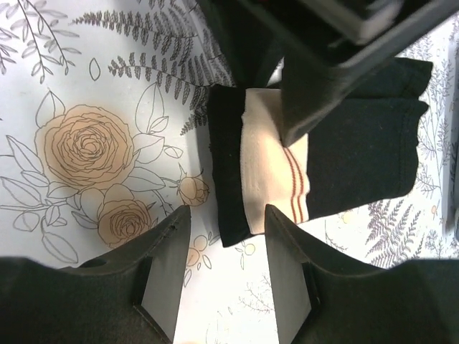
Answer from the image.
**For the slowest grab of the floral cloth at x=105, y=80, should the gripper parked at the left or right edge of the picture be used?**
right

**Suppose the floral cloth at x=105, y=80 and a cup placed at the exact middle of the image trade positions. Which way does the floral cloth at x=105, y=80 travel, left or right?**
right

